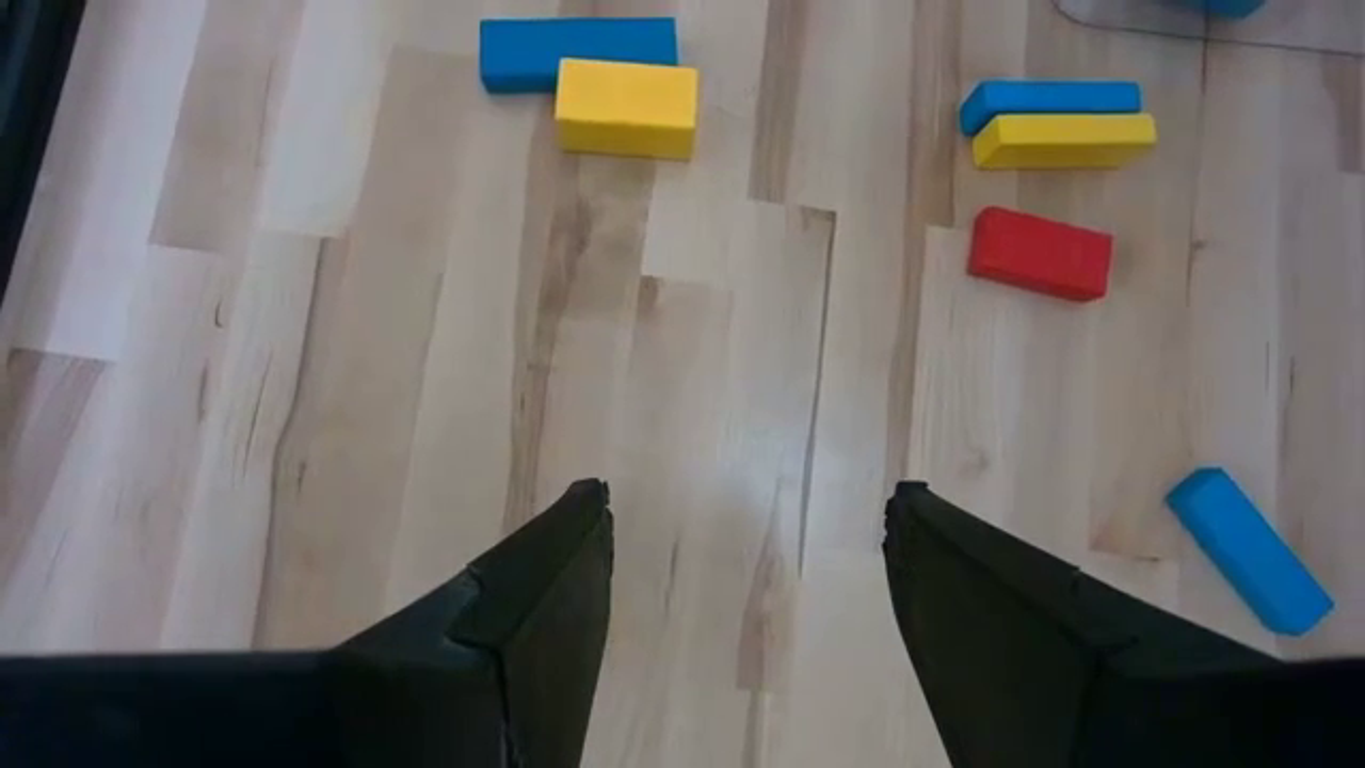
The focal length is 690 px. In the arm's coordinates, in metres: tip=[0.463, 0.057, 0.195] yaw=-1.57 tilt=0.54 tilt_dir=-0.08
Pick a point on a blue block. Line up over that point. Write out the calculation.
Blue block: at (1259, 564)
Spot straight below the gripper: (691, 519)
Gap right in the picture ≈ 0.250 m
Gap up in the picture ≈ -0.021 m
Picture right, in the arm's axes = (cos(yaw), sin(yaw)) = (cos(-1.57), sin(-1.57)) = (0.001, -1.000)
Picture up, in the arm's axes = (-sin(yaw), cos(yaw)) = (1.000, 0.001)
Move = gap right × picture right + gap up × picture up = 0.250 × (0.001, -1.000) + (-0.021) × (1.000, 0.001) = (-0.021, -0.250) m
Target = tip + move = (0.463, 0.057) + (-0.021, -0.250) = (0.442, -0.193) m
Distance to move = √((-0.021)² + (-0.250)²) = 0.251 m
Lined up already (within 0.02 m)? 0.251 ≥ 0.02, so no
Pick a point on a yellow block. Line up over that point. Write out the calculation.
Yellow block: at (623, 103)
Spot straight below the gripper: (691, 519)
Gap right in the picture ≈ -0.030 m
Gap up in the picture ≈ 0.176 m
Picture right, in the arm's axes = (cos(yaw), sin(yaw)) = (cos(-1.57), sin(-1.57)) = (0.001, -1.000)
Picture up, in the arm's axes = (-sin(yaw), cos(yaw)) = (1.000, 0.001)
Move = gap right × picture right + gap up × picture up = -0.030 × (0.001, -1.000) + 0.176 × (1.000, 0.001) = (0.176, 0.030) m
Target = tip + move = (0.463, 0.057) + (0.176, 0.030) = (0.639, 0.087) m
Distance to move = √(0.176² + 0.030²) = 0.179 m
Lined up already (within 0.02 m)? 0.179 ≥ 0.02, so no
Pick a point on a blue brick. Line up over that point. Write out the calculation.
Blue brick: at (1003, 97)
Spot straight below the gripper: (691, 519)
Gap right in the picture ≈ 0.143 m
Gap up in the picture ≈ 0.189 m
Picture right, in the arm's axes = (cos(yaw), sin(yaw)) = (cos(-1.57), sin(-1.57)) = (0.001, -1.000)
Picture up, in the arm's axes = (-sin(yaw), cos(yaw)) = (1.000, 0.001)
Move = gap right × picture right + gap up × picture up = 0.143 × (0.001, -1.000) + 0.189 × (1.000, 0.001) = (0.189, -0.143) m
Target = tip + move = (0.463, 0.057) + (0.189, -0.143) = (0.652, -0.086) m
Distance to move = √(0.189² + (-0.143)²) = 0.237 m
Lined up already (within 0.02 m)? 0.237 ≥ 0.02, so no
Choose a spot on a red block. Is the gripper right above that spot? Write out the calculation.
Red block: at (1035, 254)
Spot straight below the gripper: (691, 519)
Gap right in the picture ≈ 0.158 m
Gap up in the picture ≈ 0.118 m
Picture right, in the arm's axes = (cos(yaw), sin(yaw)) = (cos(-1.57), sin(-1.57)) = (0.001, -1.000)
Picture up, in the arm's axes = (-sin(yaw), cos(yaw)) = (1.000, 0.001)
Move = gap right × picture right + gap up × picture up = 0.158 × (0.001, -1.000) + 0.118 × (1.000, 0.001) = (0.118, -0.158) m
Target = tip + move = (0.463, 0.057) + (0.118, -0.158) = (0.581, -0.101) m
Distance to move = √(0.118² + (-0.158)²) = 0.197 m
Lined up (within 0.02 m)? 0.197 ≥ 0.02, so no
